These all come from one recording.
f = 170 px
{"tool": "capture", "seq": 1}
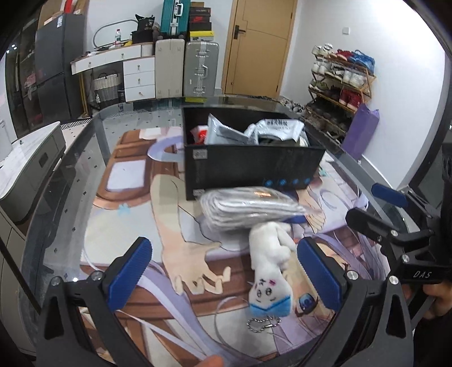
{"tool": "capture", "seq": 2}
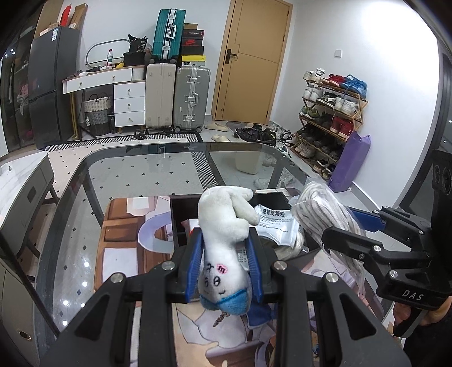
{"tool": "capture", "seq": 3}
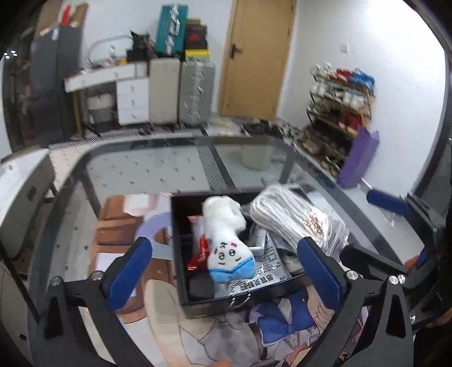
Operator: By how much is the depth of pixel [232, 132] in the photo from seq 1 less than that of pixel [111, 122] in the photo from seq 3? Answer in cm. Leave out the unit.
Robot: 130.3
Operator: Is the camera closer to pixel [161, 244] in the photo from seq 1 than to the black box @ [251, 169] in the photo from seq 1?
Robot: yes
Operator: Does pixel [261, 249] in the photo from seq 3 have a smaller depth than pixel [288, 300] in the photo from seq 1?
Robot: no
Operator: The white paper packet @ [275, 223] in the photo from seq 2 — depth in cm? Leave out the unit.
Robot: 22.6
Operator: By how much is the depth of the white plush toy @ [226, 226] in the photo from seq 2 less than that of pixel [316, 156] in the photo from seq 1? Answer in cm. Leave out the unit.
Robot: 9.2
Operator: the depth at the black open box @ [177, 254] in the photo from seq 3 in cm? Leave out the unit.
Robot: 13.9
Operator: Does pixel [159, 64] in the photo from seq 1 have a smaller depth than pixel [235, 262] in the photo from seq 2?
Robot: no
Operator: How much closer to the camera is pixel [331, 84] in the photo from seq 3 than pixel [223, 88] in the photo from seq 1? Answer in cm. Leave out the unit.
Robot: 90.6
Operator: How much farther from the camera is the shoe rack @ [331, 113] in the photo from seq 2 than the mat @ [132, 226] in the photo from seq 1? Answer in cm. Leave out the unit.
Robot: 121.9
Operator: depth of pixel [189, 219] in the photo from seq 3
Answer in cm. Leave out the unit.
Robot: 20.9
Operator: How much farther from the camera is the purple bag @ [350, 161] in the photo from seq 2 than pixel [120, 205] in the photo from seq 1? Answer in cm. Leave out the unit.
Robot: 97.5
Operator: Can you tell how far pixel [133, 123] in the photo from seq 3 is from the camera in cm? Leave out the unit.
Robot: 158.5
